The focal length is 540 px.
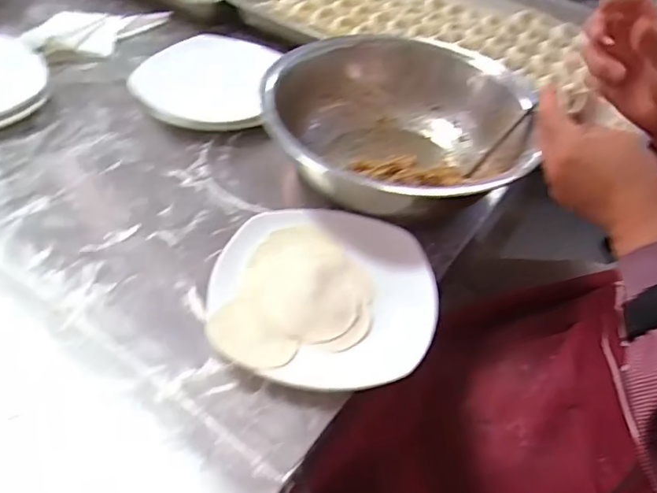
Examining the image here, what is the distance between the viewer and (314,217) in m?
0.510

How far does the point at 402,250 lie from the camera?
49.1cm

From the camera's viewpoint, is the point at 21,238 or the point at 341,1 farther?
the point at 341,1

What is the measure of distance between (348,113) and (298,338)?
34.2 centimetres

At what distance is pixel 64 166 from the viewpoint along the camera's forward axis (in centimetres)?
56.7

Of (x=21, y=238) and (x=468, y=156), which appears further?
(x=468, y=156)

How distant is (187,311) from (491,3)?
0.727 meters

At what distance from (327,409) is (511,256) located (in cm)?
42.4

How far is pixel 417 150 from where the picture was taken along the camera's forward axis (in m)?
0.637

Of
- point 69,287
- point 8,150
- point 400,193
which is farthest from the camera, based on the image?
point 8,150

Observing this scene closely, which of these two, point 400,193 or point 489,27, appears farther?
point 489,27

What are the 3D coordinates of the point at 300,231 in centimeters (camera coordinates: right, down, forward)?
(-2.6, -1.3, 49.0)

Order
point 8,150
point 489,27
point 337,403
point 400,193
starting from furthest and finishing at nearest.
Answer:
point 489,27
point 8,150
point 400,193
point 337,403

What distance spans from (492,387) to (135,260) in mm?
349

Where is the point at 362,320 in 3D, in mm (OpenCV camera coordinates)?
(27, 60, 438)

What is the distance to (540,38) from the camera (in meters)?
0.823

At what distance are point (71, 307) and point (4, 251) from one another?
0.315ft

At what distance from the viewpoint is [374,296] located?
468mm

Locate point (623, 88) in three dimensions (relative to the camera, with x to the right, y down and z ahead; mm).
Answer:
(261, -139, 476)

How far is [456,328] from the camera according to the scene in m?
0.579

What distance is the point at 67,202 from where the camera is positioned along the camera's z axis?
1.742ft

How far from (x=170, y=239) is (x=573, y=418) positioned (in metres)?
0.393

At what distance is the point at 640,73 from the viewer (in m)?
0.456
